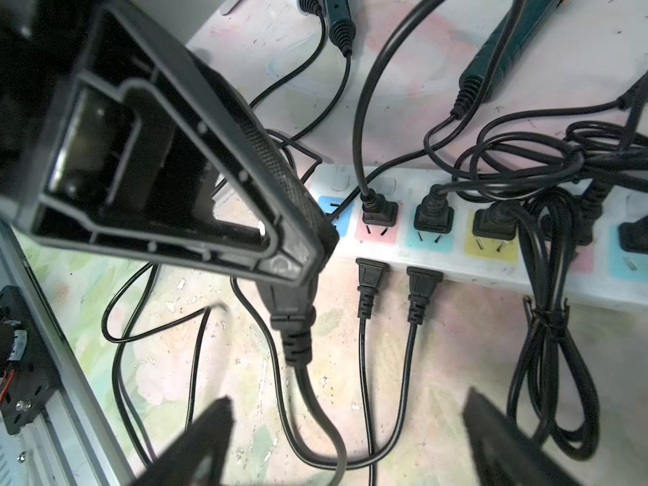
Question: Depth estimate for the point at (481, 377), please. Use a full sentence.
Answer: The distance between the lens and the point at (481, 377) is 19cm.

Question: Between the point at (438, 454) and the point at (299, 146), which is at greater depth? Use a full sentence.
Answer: When the point at (438, 454) and the point at (299, 146) are compared by camera distance, the farther is the point at (299, 146).

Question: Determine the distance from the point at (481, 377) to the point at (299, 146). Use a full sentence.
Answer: Between the point at (481, 377) and the point at (299, 146), the distance is 27cm.

